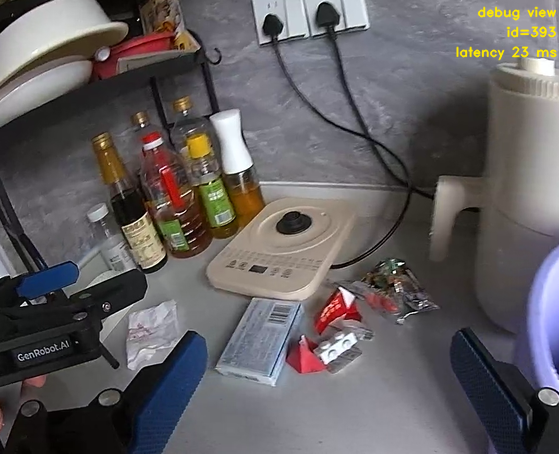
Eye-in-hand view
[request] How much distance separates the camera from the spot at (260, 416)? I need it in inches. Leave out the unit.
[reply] 10.6
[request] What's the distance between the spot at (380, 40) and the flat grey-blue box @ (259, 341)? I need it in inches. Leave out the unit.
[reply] 16.3
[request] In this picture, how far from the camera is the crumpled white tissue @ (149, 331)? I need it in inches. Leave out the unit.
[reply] 15.4
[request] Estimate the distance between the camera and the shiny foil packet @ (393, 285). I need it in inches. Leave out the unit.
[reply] 12.3
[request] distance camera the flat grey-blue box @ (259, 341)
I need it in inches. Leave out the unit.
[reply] 12.8
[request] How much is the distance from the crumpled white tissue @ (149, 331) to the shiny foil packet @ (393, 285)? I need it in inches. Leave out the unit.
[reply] 12.5
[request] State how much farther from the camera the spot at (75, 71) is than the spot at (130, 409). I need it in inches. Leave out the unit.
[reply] 9.2
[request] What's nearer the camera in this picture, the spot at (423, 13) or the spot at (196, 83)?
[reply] spot at (423, 13)
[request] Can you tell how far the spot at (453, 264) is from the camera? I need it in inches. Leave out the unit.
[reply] 14.8
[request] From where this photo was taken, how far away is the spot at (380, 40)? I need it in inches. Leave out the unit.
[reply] 14.7
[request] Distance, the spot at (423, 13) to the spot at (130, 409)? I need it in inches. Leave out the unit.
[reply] 18.5
